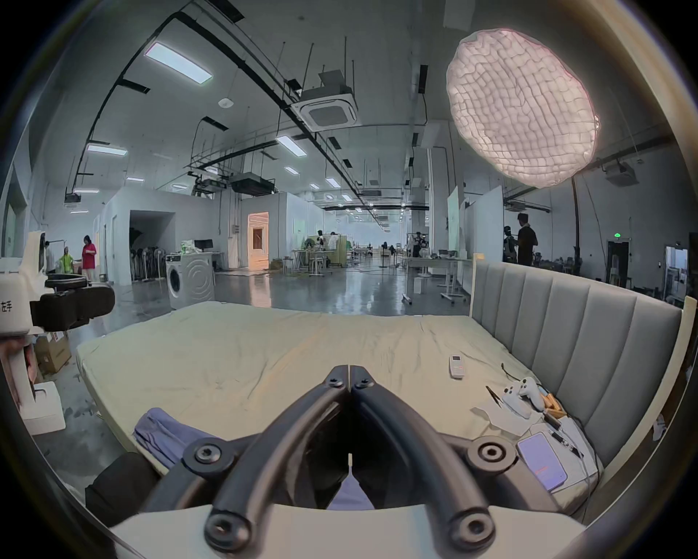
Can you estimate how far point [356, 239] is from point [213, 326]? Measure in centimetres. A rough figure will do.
Approximately 683 cm

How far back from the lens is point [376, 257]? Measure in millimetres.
Approximately 7175 mm

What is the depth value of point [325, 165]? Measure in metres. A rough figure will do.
Approximately 7.04 m

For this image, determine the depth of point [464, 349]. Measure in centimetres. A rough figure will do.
Approximately 74 cm

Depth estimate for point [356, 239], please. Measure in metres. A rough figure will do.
Approximately 7.47 m

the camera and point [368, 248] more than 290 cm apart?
Yes

